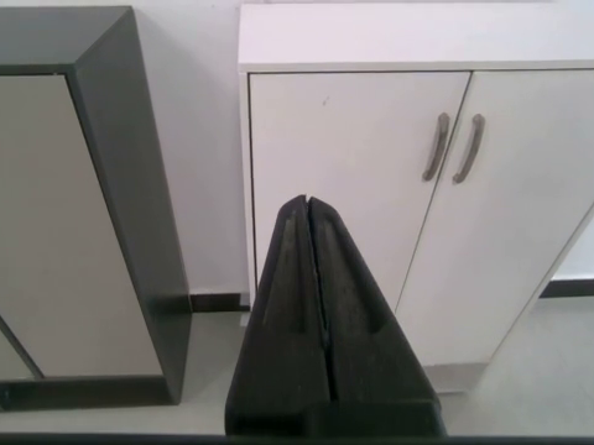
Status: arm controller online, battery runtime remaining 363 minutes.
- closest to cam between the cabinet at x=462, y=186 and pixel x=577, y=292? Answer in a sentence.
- It's the cabinet at x=462, y=186.
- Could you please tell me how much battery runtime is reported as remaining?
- The reported remaining battery runtime is 363 minutes.
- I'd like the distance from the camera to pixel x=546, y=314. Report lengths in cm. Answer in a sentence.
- It's 121.7cm away.
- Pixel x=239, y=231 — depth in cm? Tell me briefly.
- About 100.4cm from the camera.
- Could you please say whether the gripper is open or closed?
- It is closed.
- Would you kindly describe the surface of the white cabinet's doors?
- The doors have a smooth, plain white surface with a small dark mark near the top of the left one.
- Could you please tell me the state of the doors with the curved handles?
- They are shut.
